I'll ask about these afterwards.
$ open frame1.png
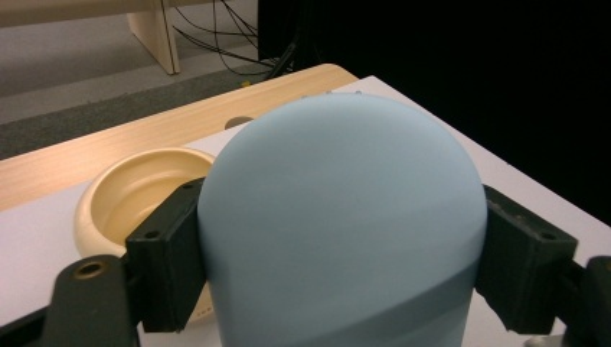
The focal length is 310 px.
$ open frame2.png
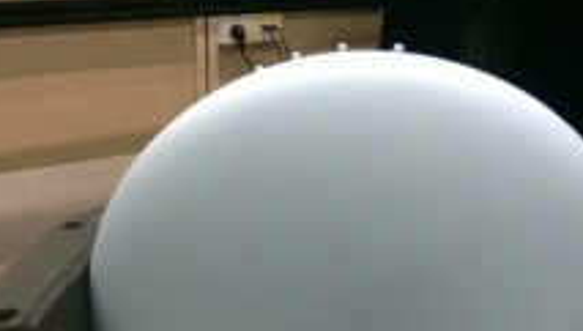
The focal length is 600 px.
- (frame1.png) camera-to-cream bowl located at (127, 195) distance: 9.0 inches
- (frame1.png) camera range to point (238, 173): 2.9 inches
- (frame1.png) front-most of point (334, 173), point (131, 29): point (334, 173)
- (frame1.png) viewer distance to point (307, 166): 2.8 inches
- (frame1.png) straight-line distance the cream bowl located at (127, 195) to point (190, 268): 7.1 inches
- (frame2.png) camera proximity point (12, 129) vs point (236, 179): point (236, 179)
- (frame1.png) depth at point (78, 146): 14.8 inches
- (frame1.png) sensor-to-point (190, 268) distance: 3.1 inches
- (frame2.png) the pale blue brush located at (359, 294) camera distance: 2.8 inches
